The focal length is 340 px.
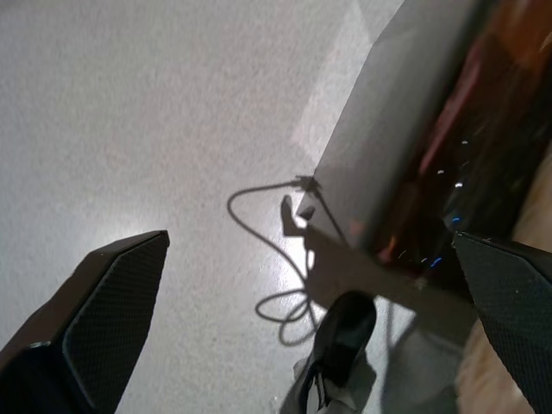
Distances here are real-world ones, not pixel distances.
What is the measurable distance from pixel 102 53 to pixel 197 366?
48.2 centimetres

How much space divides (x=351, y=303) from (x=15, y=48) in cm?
63.7

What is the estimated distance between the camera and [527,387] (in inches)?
3.00

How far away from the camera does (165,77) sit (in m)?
0.483

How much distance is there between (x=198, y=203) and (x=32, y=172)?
0.904 ft

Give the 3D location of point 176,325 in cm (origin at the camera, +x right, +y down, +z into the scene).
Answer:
(-13.9, 16.6, 48.5)

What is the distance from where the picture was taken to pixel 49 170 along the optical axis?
1.676 feet

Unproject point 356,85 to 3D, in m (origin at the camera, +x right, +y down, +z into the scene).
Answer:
(0.106, -0.159, 0.432)

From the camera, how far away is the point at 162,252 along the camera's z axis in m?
0.104

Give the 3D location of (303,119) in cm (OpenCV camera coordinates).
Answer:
(3.9, -12.0, 44.9)

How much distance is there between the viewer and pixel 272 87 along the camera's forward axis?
1.496 ft

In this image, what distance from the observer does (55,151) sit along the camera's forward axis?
51.0 cm

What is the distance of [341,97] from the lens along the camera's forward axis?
0.443 m

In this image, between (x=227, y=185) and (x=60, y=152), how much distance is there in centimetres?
26.9

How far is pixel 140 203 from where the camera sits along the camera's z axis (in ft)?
1.592

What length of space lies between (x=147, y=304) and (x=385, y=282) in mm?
401

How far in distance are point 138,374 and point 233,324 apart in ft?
0.522

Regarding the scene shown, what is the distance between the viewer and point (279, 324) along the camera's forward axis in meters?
0.469
